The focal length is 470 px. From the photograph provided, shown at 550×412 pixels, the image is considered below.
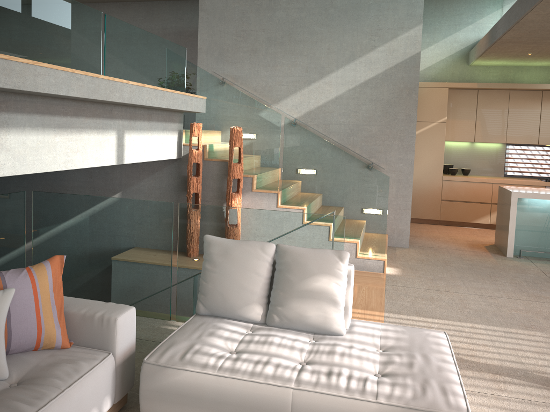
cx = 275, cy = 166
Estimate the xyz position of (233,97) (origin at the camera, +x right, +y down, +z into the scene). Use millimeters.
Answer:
(-514, -844, 5858)

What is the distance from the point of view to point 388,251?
652 centimetres

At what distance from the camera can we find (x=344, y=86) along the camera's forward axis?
6834 mm

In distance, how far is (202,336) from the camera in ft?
8.78

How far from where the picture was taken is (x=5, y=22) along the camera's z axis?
306cm

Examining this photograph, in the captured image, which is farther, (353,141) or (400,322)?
(353,141)

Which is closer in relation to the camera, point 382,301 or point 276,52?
point 382,301

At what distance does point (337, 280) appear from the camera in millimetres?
2829

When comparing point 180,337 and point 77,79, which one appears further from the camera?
point 77,79

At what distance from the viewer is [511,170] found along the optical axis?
8961 mm

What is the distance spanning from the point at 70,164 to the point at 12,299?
5.77 ft

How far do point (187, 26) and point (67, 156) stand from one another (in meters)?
6.97

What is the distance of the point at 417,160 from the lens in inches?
339

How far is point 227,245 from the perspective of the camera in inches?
119

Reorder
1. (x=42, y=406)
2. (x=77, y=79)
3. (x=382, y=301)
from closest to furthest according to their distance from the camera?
(x=42, y=406), (x=77, y=79), (x=382, y=301)

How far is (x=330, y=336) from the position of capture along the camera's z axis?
2805 mm

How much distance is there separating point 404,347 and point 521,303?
102 inches

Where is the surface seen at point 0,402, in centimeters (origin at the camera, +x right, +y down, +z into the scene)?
(-114, 98, 197)

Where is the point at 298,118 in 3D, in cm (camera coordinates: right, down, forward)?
(35, -70, 702)

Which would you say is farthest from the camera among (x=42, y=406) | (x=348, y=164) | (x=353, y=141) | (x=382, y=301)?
(x=353, y=141)

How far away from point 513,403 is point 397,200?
13.2 feet

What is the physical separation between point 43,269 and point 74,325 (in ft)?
1.14

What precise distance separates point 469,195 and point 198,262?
6.18 m
